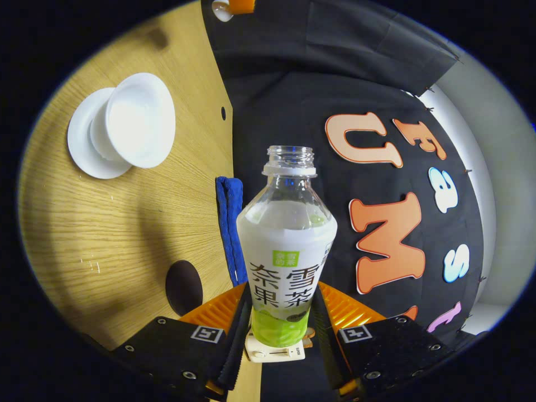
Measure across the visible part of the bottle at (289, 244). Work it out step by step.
Physical size ≈ 4.9 cm
Edge pixels: (242, 251), (334, 238)
Size in pixels = √((334 - 242)² + (251 - 238)²) = 93 px
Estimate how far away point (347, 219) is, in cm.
54.8
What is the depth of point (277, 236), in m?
0.081
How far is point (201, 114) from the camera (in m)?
0.364
